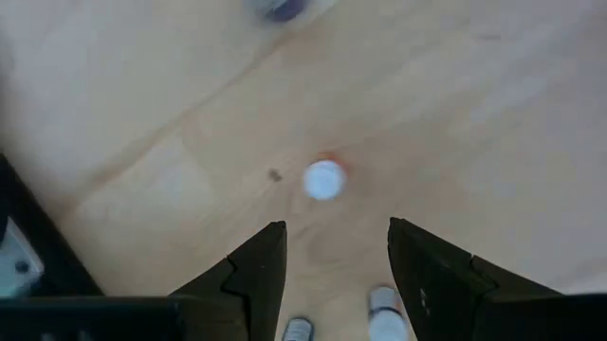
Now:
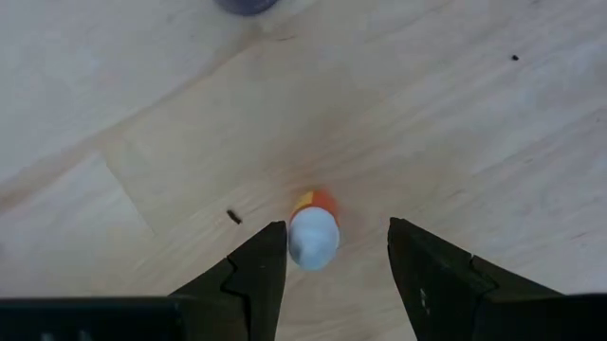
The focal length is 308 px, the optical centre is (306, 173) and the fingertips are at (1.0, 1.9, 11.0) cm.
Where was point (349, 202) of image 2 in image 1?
[362, 161]
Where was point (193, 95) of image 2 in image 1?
[241, 85]
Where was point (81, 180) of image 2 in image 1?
[160, 159]
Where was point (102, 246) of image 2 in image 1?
[177, 208]
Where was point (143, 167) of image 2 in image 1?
[206, 144]
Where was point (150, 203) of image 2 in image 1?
[212, 171]
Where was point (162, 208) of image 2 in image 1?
[221, 175]
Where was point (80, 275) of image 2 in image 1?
[161, 231]
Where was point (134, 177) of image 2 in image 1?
[199, 153]
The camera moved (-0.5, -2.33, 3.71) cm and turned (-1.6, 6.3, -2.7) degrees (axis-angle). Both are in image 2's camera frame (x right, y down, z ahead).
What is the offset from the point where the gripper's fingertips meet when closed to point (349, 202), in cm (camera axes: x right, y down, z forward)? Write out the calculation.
Same point in image 1: (362, 161)
Lens distortion: small
Corrected for the turn = (362, 161) rotated by (1.6, -6.3, 2.7) degrees = (328, 154)
Disparity in y = 154 − 202 = -48 px
Pixels from centre = 154 − 173 = -19 px
Depth = (focal length × move down − pixels from centre × move ahead) / disparity = (308 × (-2.33) − (-19) × 3.71) / (-48) = (-717.64 − (-70.49)) / (-48) = -647.15 / (-48) = 13.5 cm
Right of the camera = (x − centre x) × depth / focal length = (349 − 306) × 13.5 / 308 = 1.9 cm
Down from the camera = (y − centre y) × depth / focal length = (202 − 173) × 13.5 / 308 = 1.3 cm
From the fingertips = (right, down, depth) − fingertips = (1.9, 1.3, 13.5) − (1.0, 1.9, 11.0) = (0.9, -0.6, 2.5) cm
Would closing now pinch that exact spot? no
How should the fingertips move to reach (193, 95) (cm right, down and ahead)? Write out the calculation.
Same point in image 1: (241, 85)
Lens distortion: small
Corrected for the turn = (241, 85) rotated by (1.6, -6.3, 2.7) degrees = (209, 69)
Disparity in y = 69 − 95 = -26 px
Pixels from centre = 69 − 173 = -104 px
Depth = (focal length × move down − pixels from centre × move ahead) / disparity = (308 × (-2.33) − (-104) × 3.71) / (-26) = (-717.64 − (-385.84)) / (-26) = -331.8 / (-26) = 12.8 cm
Right of the camera = (x − centre x) × depth / focal length = (193 − 306) × 12.8 / 308 = -4.7 cm
Down from the camera = (y − centre y) × depth / focal length = (95 − 173) × 12.8 / 308 = -3.2 cm
From the fingertips = (right, down, depth) − fingertips = (-4.7, -3.2, 12.8) − (1.0, 1.9, 11.0) = (-5.7, -5.1, 1.8) cm
Would closing now pinch that exact spot? no
